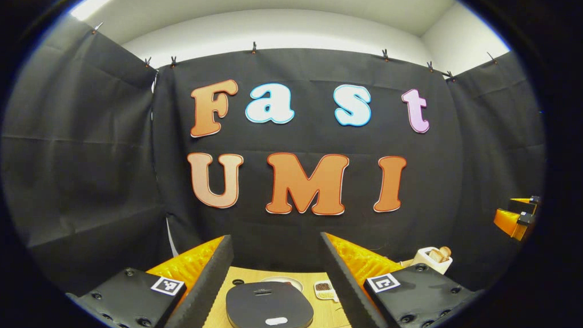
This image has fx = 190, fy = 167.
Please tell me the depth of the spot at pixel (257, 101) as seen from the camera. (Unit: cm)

About 85.8 cm

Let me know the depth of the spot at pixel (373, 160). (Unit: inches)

About 32.5 in

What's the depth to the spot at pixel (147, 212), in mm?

About 730 mm

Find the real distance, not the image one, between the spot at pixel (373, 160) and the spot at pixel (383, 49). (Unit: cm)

About 88.9 cm

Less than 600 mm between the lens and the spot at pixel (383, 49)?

No

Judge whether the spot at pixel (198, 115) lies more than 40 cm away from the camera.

Yes

